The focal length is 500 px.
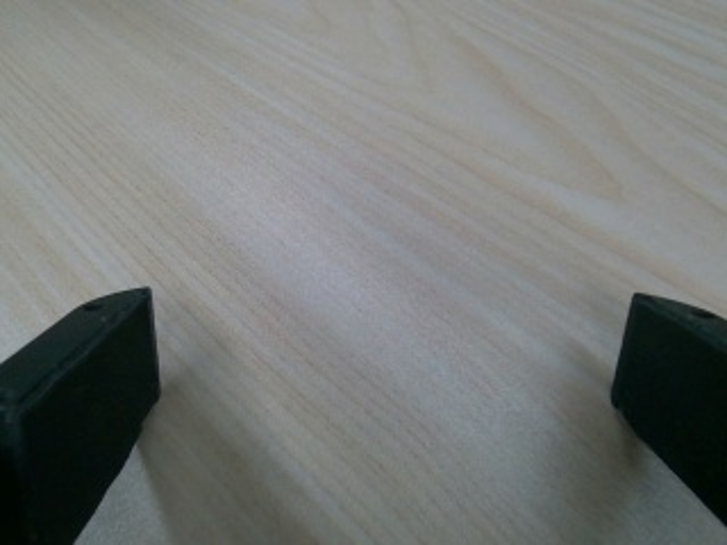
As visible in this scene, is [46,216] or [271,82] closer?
[46,216]

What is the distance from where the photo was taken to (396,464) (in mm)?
94

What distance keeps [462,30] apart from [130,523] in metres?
0.153

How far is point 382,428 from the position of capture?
0.097 m

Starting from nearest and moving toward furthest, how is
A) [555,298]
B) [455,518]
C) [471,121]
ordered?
[455,518] → [555,298] → [471,121]

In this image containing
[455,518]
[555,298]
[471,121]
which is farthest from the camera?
[471,121]

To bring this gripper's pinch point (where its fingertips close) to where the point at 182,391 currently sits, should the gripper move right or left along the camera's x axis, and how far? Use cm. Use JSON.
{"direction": "left", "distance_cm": 3.9}

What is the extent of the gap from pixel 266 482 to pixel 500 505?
0.044 meters

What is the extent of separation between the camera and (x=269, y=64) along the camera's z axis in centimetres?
14.1

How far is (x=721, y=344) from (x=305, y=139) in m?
0.098

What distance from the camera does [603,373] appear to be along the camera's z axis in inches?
4.12

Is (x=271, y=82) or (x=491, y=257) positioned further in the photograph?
(x=271, y=82)

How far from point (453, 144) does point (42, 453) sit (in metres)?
0.112

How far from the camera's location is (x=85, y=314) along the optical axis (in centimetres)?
6.9

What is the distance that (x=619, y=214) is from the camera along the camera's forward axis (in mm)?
123

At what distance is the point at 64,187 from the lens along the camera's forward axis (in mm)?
119

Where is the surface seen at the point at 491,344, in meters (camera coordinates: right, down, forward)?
(0.027, 0.015, 0.106)

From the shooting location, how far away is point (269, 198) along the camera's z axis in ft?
0.394

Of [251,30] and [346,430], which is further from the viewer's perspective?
[251,30]

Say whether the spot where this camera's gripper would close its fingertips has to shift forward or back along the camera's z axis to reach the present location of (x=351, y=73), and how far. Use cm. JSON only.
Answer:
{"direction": "forward", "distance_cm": 2.8}

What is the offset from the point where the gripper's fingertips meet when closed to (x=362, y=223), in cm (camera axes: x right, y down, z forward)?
(-0.3, -1.8, 0.5)

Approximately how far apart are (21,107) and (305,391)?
11.2cm

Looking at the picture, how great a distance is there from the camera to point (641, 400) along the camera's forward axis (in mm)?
82

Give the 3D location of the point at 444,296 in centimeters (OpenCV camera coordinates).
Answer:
(1.8, 0.5, 11.1)

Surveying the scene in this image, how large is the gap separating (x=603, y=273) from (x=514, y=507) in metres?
0.056

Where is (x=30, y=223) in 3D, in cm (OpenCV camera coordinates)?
(-8.0, -1.2, 11.4)

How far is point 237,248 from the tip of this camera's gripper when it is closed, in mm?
34
